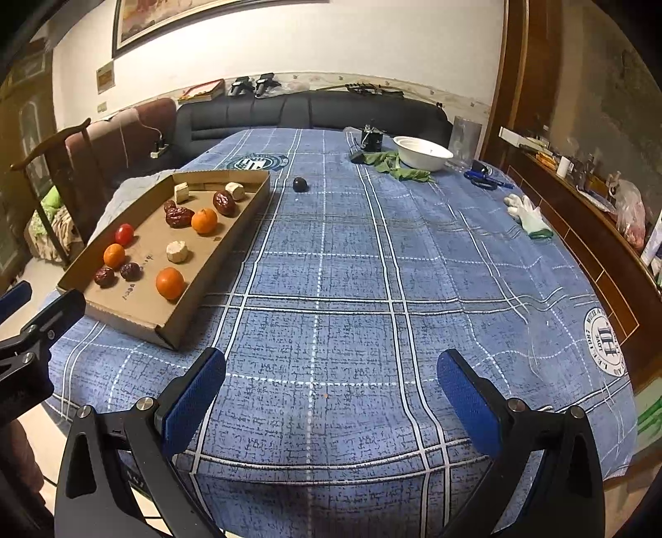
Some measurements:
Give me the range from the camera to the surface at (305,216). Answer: From the viewpoint of this photo, the surface at (305,216) is 34.8 cm away.
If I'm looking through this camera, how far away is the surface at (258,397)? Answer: The depth of the surface at (258,397) is 16.5 cm.
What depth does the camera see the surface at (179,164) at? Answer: The camera is separated from the surface at (179,164) by 131.1 cm.
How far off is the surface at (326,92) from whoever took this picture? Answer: The surface at (326,92) is at a depth of 121.4 cm.
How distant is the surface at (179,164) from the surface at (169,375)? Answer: The distance from the surface at (169,375) to the surface at (179,164) is 162.5 cm.
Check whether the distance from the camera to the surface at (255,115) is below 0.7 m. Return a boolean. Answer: False
